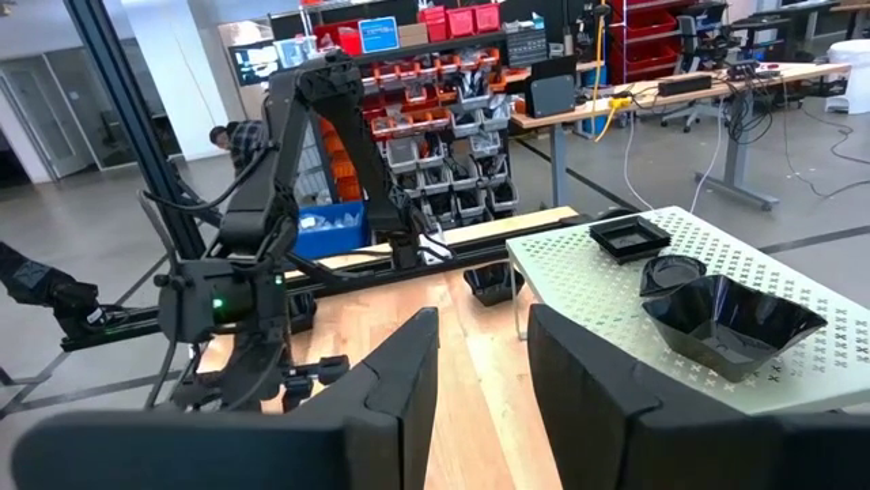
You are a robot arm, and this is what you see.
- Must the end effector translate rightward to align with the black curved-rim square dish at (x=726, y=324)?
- Yes.
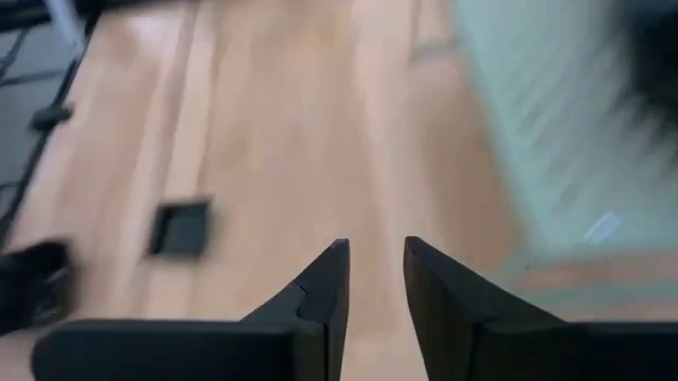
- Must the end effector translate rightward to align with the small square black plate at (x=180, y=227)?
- No.
